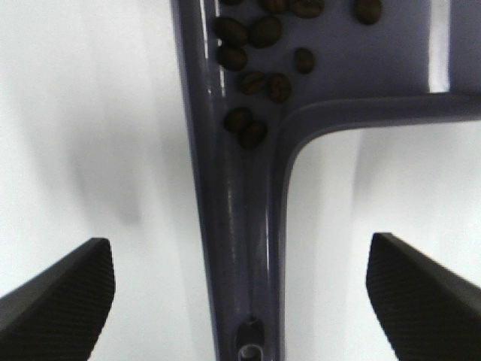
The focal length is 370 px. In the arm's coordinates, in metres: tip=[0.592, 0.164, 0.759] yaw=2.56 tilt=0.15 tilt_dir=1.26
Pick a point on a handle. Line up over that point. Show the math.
Handle: at (240, 249)
Going straight down, the gripper lands at: (234, 193)
Gap right in the picture ≈ 0.003 m
Gap up in the picture ≈ -0.029 m
Picture right, in the arm's axes = (cos(yaw), sin(yaw)) = (cos(2.56), sin(2.56)) = (-0.836, 0.549)
Picture up, in the arm's axes = (-sin(yaw), cos(yaw)) = (-0.549, -0.836)
Move = gap right · picture right + gap up · picture up = 0.003 · (-0.836, 0.549) + (-0.029) · (-0.549, -0.836) = (0.013, 0.026) m
New position = tip + move = (0.592, 0.164) + (0.013, 0.026) = (0.605, 0.190) m
Distance to move = √(0.013² + 0.026²) = 0.029 m
Already lined up (within 0.02 m)? 0.029 ≥ 0.02, so no
